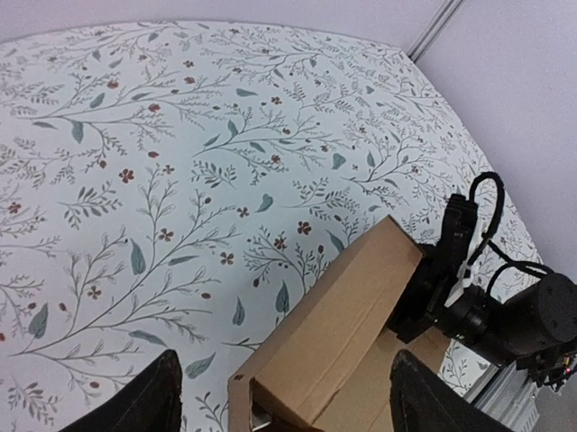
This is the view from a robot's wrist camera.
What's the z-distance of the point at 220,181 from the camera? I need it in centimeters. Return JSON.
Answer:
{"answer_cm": 32.5}
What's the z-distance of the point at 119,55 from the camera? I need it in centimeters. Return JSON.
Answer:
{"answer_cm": 36.5}
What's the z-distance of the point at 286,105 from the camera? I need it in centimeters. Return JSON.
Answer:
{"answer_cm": 42.4}
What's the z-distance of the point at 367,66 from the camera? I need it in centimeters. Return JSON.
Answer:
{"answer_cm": 58.7}
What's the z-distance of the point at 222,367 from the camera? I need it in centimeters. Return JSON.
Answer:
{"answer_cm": 23.7}
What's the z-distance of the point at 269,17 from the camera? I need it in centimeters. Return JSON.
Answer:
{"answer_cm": 52.7}
